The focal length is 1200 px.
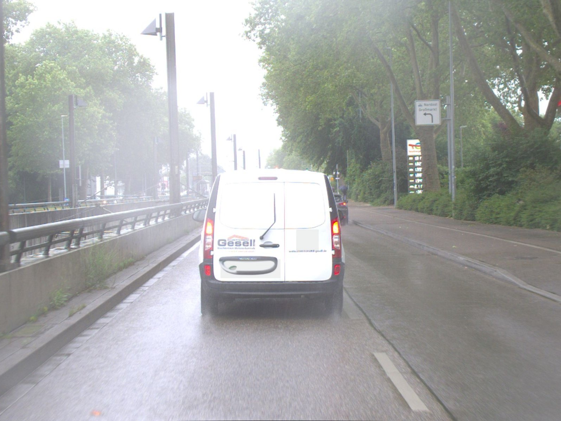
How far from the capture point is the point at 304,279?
44.7 feet

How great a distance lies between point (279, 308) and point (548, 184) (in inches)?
1148

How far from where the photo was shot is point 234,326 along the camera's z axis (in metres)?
13.6

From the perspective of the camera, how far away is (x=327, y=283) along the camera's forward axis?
13651 millimetres

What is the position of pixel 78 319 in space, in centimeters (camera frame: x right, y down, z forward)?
(-223, 120, 1329)

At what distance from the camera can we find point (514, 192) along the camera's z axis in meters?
45.7

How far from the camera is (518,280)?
19857 mm

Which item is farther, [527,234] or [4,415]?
[527,234]

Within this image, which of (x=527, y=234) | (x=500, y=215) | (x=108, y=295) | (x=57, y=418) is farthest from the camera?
(x=500, y=215)

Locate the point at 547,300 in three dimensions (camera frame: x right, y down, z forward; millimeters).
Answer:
(3754, 1259, 16934)

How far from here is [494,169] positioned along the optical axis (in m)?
45.9

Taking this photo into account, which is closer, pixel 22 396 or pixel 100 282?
pixel 22 396

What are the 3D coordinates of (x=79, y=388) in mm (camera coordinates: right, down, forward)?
(-1597, 1401, 9536)

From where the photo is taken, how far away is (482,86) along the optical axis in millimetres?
67582

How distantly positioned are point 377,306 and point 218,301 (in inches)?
119

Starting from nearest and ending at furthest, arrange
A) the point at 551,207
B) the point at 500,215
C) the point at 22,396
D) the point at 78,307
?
the point at 22,396, the point at 78,307, the point at 551,207, the point at 500,215

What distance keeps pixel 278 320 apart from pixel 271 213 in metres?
1.21

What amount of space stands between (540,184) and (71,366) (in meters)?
32.9

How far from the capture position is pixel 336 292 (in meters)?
13.5

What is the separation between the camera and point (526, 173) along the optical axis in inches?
1780

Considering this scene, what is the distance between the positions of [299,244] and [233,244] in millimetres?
747

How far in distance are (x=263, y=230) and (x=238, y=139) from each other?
1.06 meters

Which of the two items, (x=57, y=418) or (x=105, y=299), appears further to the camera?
(x=105, y=299)
